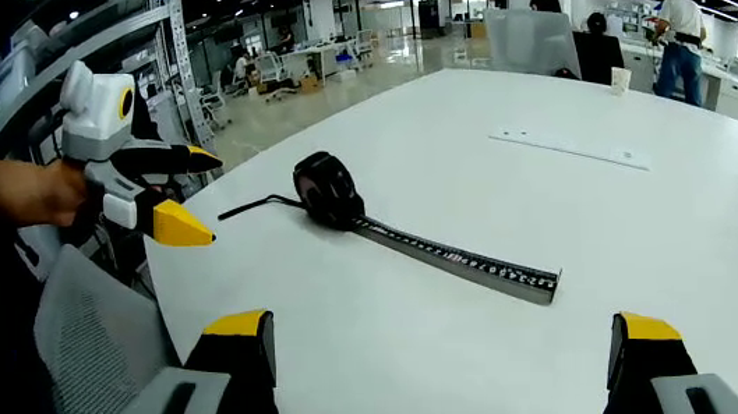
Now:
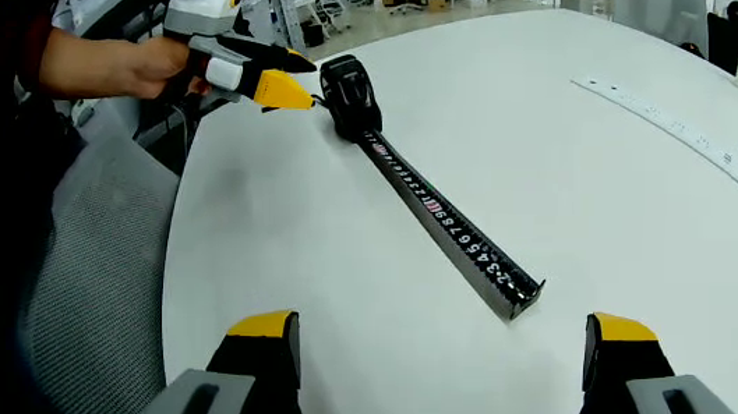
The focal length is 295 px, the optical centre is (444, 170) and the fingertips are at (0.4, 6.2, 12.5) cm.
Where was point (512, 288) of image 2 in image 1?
[542, 284]
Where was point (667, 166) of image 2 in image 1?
[588, 177]
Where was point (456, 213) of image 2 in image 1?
[475, 256]
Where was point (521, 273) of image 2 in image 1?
[542, 273]
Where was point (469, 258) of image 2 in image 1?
[504, 279]
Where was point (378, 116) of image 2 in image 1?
[360, 203]
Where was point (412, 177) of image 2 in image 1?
[422, 244]
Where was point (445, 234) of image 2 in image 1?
[478, 272]
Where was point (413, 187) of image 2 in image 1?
[429, 250]
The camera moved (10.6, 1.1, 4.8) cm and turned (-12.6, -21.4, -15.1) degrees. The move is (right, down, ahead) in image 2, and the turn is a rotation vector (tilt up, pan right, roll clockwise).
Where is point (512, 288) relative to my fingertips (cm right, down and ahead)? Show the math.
Same point in image 1: (542, 284)
Lens distortion: small
With the camera's turn undone = (542, 284) rotated by (12.6, 21.4, 15.1) degrees = (642, 268)
Parallax in x = 642 − 512 = 130 px
Pixels from centre = 642 − 444 = 198 px
Depth = (focal length × move right − pixels from centre × move ahead) / parallax = (295 × 10.6 − 198 × 4.8) / 130 = (3127 − 950.4) / 130 = 2176.6 / 130 = 16.7 cm
Right of the camera ≈ 4.2 cm
Down from the camera ≈ 7.2 cm
From the fingertips = (right, down, depth) − fingertips = (4.2, 7.2, 16.7) − (0.4, 6.2, 12.5) = (3.8, 1.0, 4.2) cm
If I closed now, would that point be between the fingertips? no
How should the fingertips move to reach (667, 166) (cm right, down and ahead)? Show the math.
Same point in image 1: (588, 177)
Lens distortion: too large to triangulate
Depth by eye ≈ 24.6 cm
Right of the camera ≈ 23.5 cm
Down from the camera ≈ -0.5 cm
From the fingertips = (right, down, depth) − fingertips = (23.5, -0.5, 24.6) − (0.4, 6.2, 12.5) = (23.1, -6.7, 12.1) cm
If I closed now, would that point be between the fingertips? no
